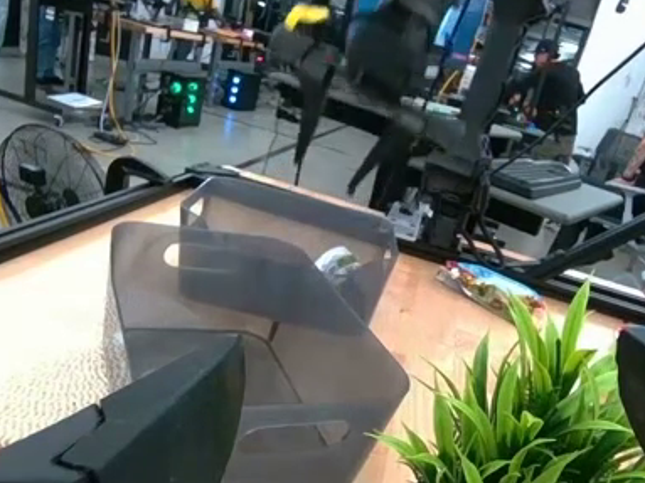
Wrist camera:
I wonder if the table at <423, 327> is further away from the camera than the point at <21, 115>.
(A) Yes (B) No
(B)
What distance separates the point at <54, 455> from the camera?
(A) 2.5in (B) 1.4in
(A)
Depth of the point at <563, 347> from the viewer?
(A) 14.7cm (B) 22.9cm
(B)
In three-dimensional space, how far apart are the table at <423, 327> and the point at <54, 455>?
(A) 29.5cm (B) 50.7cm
(B)
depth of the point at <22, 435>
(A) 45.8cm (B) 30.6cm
(B)
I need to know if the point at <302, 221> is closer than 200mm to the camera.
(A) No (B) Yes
(A)
